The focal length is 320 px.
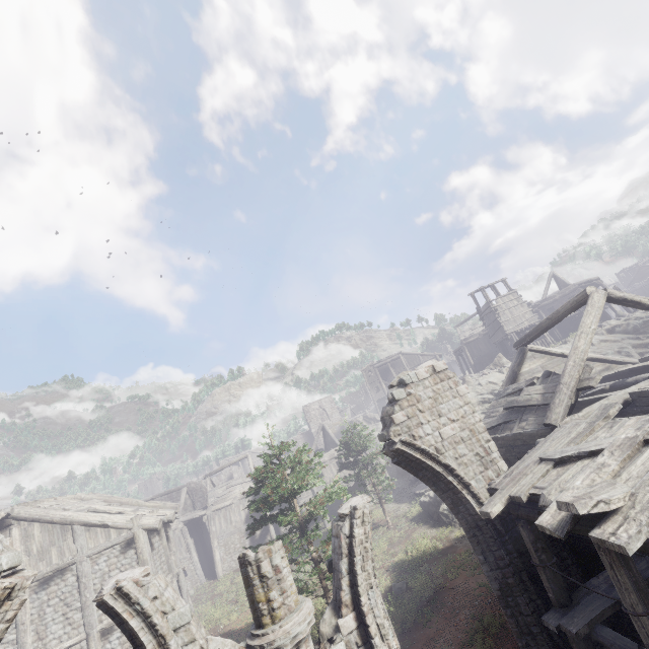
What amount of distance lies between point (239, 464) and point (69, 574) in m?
68.0

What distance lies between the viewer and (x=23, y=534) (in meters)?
14.7

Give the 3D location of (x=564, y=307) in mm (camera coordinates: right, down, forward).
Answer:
(8857, -618, 11984)

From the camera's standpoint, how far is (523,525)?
751 centimetres

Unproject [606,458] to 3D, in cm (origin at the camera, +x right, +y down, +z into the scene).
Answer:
(496, 236, 570)

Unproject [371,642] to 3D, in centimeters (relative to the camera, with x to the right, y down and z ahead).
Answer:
(95, 643, 656)

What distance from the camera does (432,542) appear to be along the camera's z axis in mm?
17906

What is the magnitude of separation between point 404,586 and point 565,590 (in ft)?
34.1

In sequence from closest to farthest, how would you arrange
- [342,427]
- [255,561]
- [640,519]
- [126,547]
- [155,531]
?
[640,519], [255,561], [126,547], [155,531], [342,427]

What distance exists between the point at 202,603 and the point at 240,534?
22.3ft

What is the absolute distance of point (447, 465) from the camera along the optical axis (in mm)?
8750

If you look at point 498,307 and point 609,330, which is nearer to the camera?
point 609,330

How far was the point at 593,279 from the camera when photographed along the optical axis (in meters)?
37.2

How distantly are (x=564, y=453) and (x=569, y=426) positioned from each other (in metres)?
1.83

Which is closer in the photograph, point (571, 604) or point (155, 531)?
point (571, 604)

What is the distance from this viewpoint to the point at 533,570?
8.42 m

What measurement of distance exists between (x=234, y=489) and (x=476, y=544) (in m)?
28.9

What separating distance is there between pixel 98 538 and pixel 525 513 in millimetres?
17832

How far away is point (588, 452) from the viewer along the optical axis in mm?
6273

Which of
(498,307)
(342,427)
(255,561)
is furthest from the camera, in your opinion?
(342,427)

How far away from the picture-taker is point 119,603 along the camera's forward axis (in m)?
5.82

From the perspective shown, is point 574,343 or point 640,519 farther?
point 574,343

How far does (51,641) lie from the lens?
527 inches
